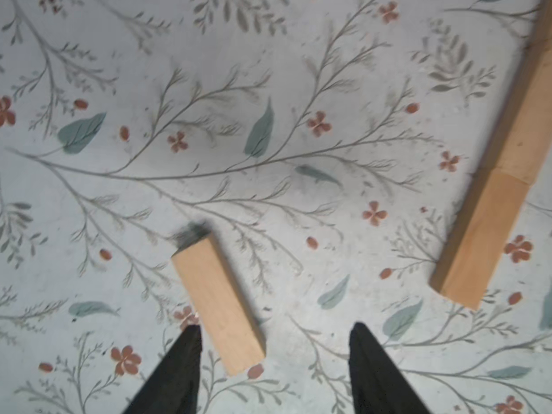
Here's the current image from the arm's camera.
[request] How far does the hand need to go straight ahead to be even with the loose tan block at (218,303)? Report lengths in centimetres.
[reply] approximately 5.8 centimetres
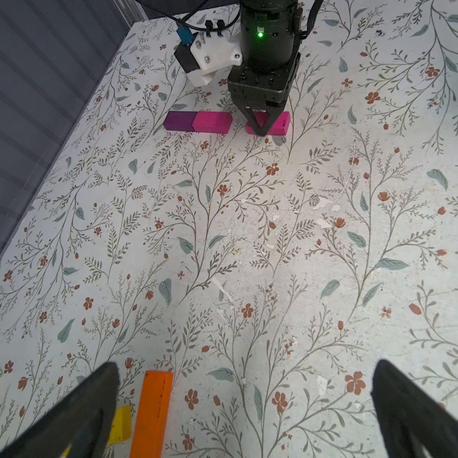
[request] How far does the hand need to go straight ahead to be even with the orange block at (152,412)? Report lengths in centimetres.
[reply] approximately 9.6 centimetres
